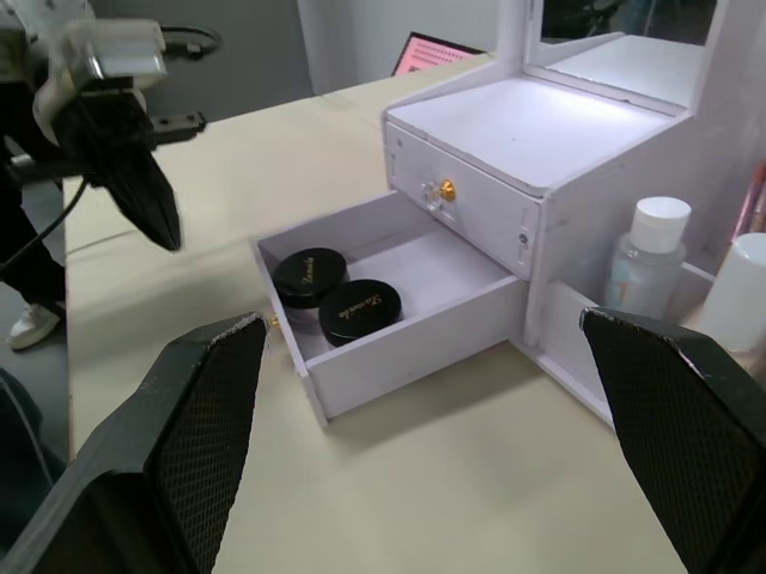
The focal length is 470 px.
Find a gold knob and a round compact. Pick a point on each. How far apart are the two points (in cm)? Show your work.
Gold knob: at (448, 191), depth ≈ 29.7 cm
Round compact: at (365, 305), depth ≈ 29.4 cm
Gap in the image plane ≈ 8.8 cm
Depth gap = 29.7 − 29.4 = 0.3 cm
Total distance = √(gap in the image plane² + depth gap²) = √(8.8² + 0.3²) = 8.8 cm
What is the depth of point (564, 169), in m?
0.246
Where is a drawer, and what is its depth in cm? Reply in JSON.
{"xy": [463, 304], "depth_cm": 26.5}
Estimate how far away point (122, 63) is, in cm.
23.0
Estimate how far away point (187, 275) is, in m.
0.404
